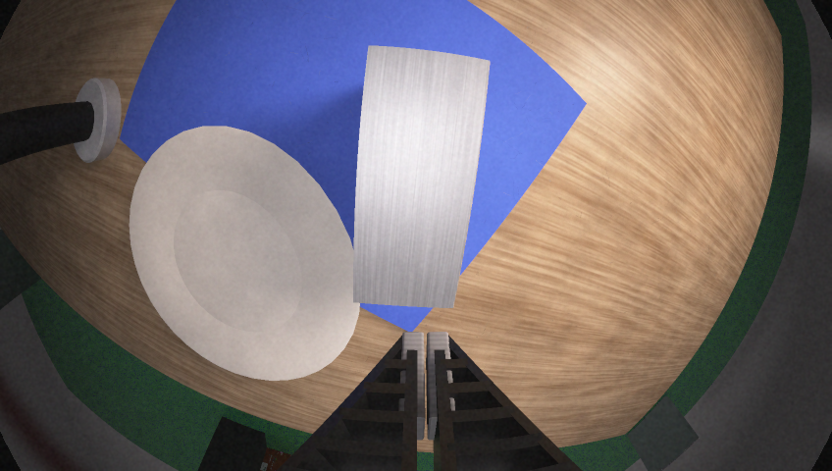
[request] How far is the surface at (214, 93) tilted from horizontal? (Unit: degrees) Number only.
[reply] 0
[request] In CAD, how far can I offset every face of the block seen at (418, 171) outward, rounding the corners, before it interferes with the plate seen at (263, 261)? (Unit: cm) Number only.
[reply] 0.8
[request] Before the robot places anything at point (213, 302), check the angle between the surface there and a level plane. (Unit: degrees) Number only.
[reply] 0
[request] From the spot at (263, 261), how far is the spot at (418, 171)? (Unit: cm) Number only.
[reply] 16.5
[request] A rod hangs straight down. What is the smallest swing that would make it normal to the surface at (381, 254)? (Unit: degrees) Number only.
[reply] 0
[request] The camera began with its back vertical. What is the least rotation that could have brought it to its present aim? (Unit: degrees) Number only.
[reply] 69
